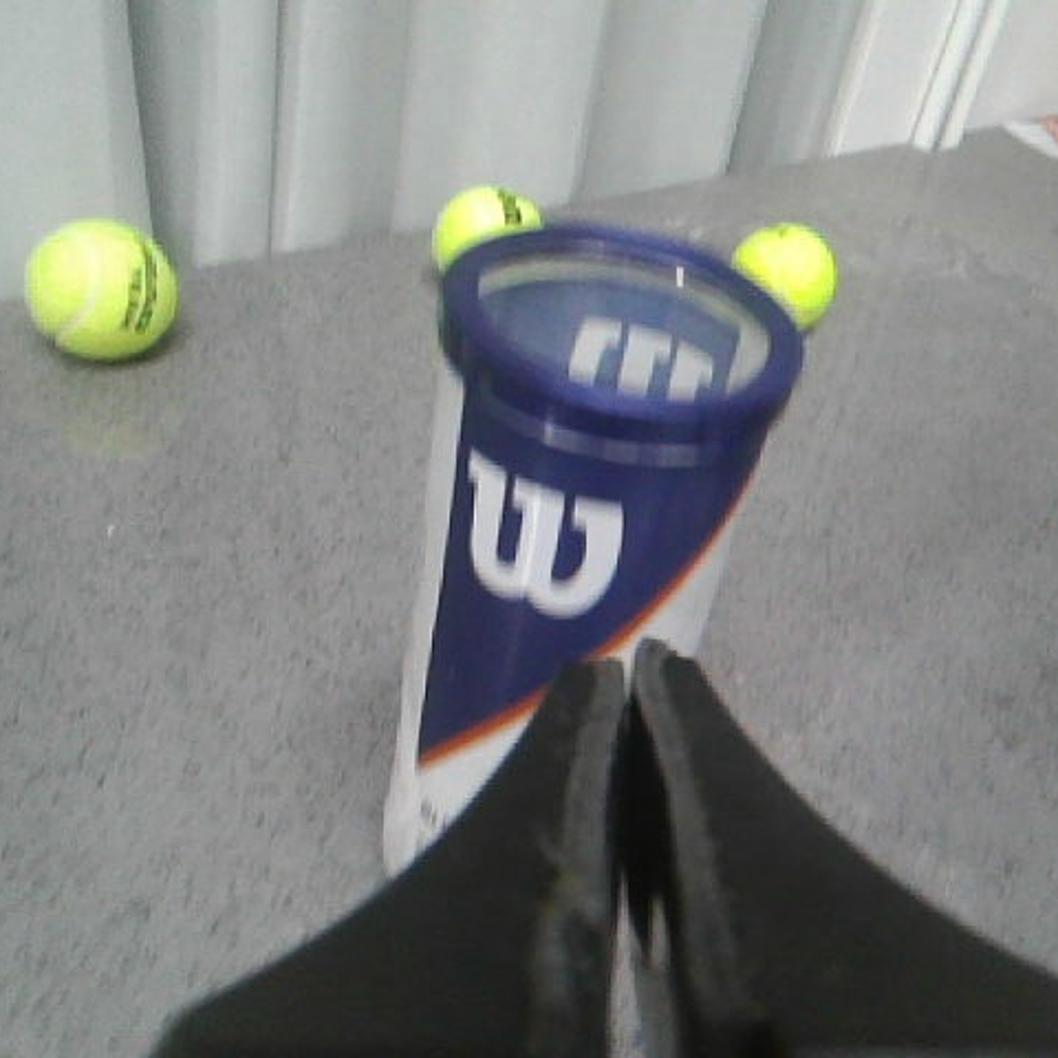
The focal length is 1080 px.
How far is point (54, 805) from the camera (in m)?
0.34
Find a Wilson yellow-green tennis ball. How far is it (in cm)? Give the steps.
Pixel: (102, 285)
Edge pixels: (52, 338), (150, 240)
Size in pixels = sqrt((150 - 52)**2 + (338 - 240)**2) = 139 px
Actual size ~ 6.3 cm
Distance = focal length * actual size / size in pixels = 1080 * 6.3 / 139 = 48.9 cm
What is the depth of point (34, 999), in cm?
29.4
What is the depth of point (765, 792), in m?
0.09
